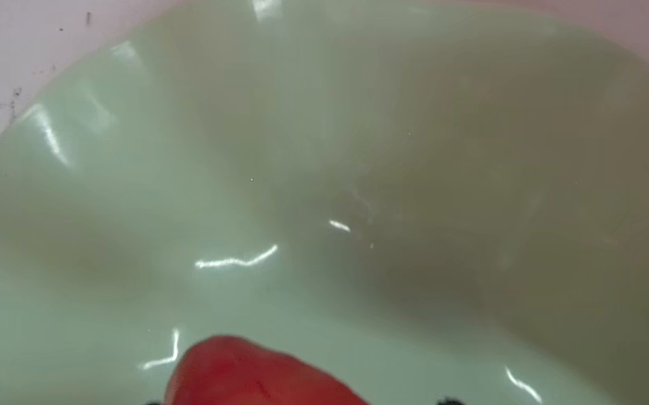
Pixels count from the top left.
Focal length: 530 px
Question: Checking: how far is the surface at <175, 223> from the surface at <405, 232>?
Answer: The distance separating the surface at <175, 223> and the surface at <405, 232> is roughly 0.07 metres.

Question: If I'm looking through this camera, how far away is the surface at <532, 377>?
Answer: The surface at <532, 377> is at a depth of 0.15 metres.

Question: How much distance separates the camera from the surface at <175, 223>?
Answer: The distance from the camera to the surface at <175, 223> is 0.18 metres.

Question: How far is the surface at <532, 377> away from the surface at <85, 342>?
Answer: Between the surface at <532, 377> and the surface at <85, 342>, the distance is 0.13 metres.

